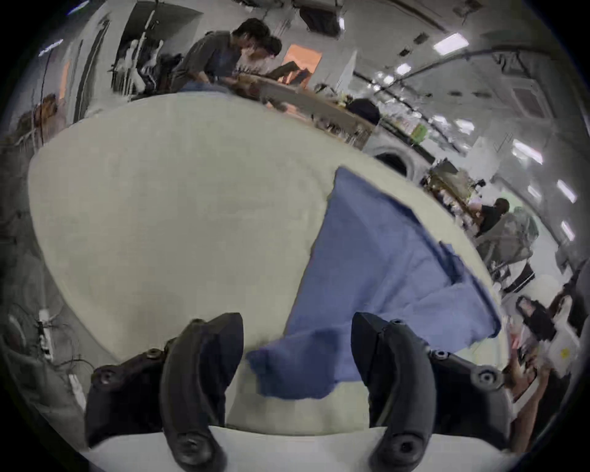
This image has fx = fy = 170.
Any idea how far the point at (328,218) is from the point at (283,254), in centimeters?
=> About 9.2 centimeters
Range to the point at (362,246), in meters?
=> About 0.215 meters
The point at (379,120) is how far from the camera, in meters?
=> About 1.004 meters
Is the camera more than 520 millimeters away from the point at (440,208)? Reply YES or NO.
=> YES
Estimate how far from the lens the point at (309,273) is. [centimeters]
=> About 16.6 centimeters
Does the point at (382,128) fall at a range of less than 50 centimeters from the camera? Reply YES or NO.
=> NO
